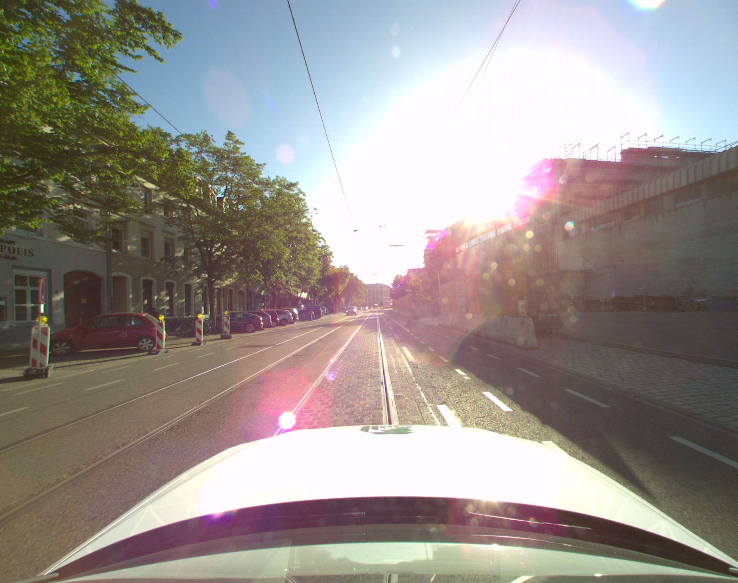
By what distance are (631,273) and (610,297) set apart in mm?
3184

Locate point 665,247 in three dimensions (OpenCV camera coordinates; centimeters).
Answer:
(2573, -371, 2635)

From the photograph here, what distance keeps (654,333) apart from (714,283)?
2060cm

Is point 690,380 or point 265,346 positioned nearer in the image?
point 690,380

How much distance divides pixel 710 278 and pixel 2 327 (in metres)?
42.0

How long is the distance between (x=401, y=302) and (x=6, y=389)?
49874 mm

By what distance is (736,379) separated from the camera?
5.22 m

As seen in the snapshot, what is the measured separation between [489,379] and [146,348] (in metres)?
13.0

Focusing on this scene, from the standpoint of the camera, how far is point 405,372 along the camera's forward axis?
22.8 feet

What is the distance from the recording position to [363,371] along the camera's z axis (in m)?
7.16

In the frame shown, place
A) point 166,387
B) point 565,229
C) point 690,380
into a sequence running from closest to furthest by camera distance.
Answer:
point 690,380 < point 166,387 < point 565,229

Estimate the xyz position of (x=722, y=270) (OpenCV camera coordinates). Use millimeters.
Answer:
(26339, -1511, 22423)

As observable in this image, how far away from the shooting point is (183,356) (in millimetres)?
11032

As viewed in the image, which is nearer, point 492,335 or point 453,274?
point 492,335

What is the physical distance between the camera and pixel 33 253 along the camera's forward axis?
47.3ft

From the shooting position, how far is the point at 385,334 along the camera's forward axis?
631 inches

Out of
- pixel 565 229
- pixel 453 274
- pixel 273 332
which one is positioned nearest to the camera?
pixel 273 332

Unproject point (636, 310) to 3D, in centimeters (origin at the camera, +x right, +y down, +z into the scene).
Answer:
(2046, 144, 2315)

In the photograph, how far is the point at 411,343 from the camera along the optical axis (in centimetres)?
1206

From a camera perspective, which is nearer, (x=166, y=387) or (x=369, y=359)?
(x=166, y=387)

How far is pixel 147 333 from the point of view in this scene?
12769 millimetres

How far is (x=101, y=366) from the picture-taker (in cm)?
988

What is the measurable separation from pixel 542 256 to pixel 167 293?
42.8m
